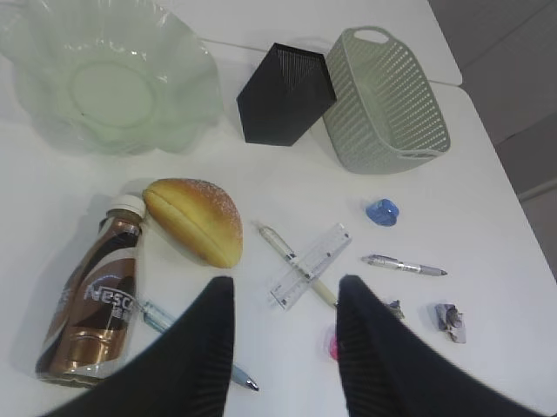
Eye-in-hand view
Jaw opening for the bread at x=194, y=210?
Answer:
~6.7 cm.
